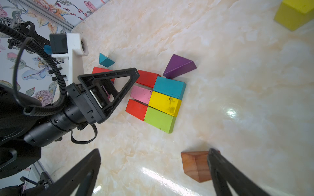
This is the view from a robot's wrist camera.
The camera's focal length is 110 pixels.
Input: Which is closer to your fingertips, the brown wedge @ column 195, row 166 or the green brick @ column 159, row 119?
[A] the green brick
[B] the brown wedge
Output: [B]
